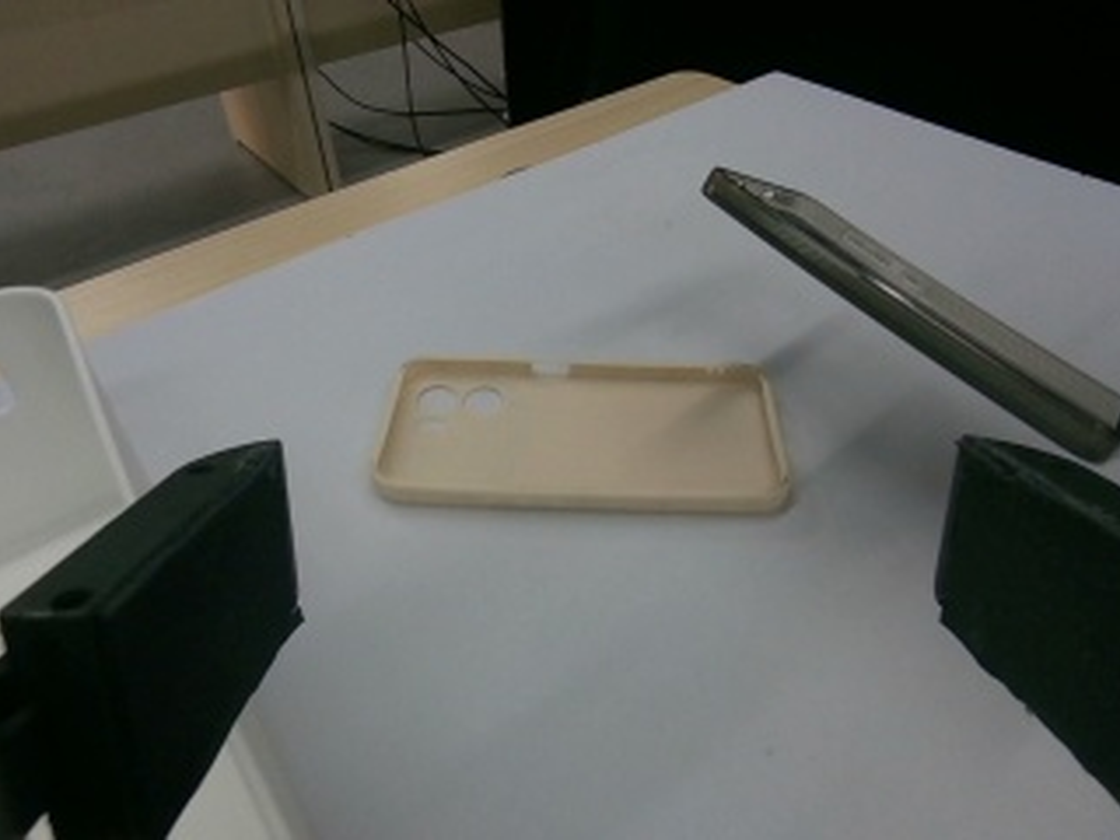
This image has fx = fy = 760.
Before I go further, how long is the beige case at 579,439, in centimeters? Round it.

~17 cm

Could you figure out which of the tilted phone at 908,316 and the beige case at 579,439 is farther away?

the beige case

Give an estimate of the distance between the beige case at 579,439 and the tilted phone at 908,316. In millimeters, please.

~141 mm

